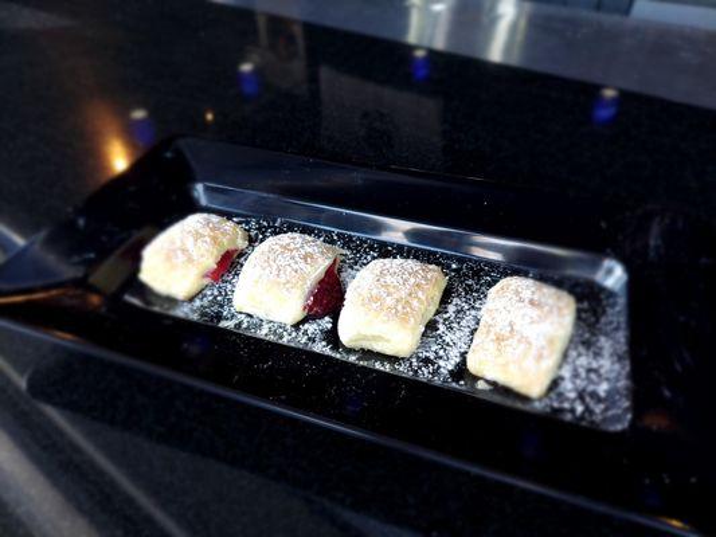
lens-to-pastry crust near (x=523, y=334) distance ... 336 mm
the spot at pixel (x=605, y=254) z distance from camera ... 364 mm
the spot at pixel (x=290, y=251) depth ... 377 mm
